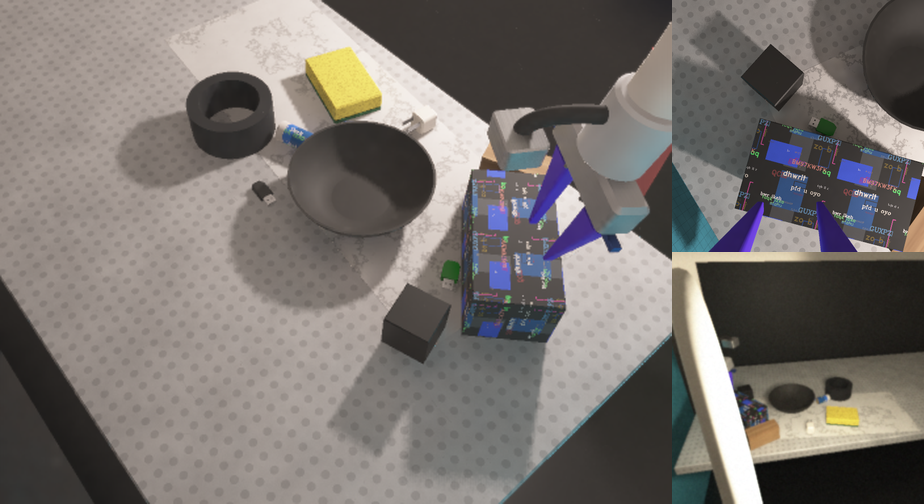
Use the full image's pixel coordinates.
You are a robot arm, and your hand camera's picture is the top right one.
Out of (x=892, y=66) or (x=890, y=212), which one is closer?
(x=890, y=212)

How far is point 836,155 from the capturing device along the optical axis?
16.9 cm

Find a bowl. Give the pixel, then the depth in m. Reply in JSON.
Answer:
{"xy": [920, 63], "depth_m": 0.244}

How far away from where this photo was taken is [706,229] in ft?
1.528

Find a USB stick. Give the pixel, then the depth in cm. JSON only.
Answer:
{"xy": [823, 126], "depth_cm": 23.4}

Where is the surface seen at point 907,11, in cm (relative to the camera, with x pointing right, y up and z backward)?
(13.9, 14.6, -22.4)

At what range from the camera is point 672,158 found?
0.784ft

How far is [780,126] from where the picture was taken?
16.9 cm

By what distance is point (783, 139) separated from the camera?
0.169 m

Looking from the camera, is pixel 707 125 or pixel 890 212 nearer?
pixel 890 212

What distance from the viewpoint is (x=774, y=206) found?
0.547 ft

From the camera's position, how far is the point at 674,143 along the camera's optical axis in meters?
0.240

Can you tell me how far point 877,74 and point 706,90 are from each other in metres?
0.233

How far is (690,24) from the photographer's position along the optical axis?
0.244 m

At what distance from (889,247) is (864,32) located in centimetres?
26.1

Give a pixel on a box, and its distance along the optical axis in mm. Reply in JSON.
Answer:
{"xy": [833, 179], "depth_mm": 169}

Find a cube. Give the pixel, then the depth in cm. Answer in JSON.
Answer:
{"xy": [774, 77], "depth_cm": 19.4}

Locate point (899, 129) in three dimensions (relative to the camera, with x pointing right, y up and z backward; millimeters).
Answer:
(142, -5, -245)

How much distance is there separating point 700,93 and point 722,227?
182mm

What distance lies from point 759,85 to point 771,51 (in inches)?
1.57
